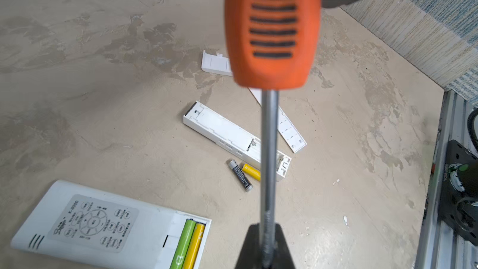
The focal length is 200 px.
Input: In the wrist cam view, is the yellow-green battery seen at [177, 262] up or down from where the gripper points, and by how much?
Output: Roughly 4.3 in down.
Input: How far should I advance the hand so its fingertips are level with the yellow battery seen at [199, 228]?
Output: Roughly 3.1 in ahead of the tips.
Input: lateral delta fingertips to the yellow-green battery seen at [177, 262]
Output: 3.2 in to the left to line up with the yellow-green battery seen at [177, 262].
